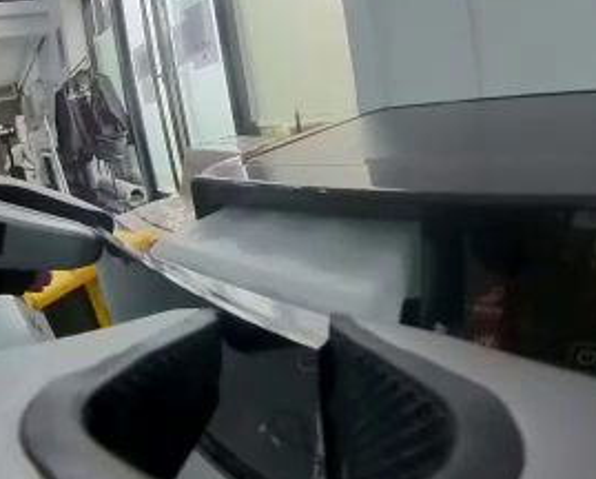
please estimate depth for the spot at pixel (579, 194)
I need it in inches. Looks like 4.7 in.
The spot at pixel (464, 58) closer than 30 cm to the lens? No.
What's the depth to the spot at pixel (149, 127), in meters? That's 2.730 m.
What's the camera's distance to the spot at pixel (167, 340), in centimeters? That's 8.9 cm.
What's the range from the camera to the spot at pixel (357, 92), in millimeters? Around 974 mm.
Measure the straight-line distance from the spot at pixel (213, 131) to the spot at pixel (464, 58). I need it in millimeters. About 1733 mm.
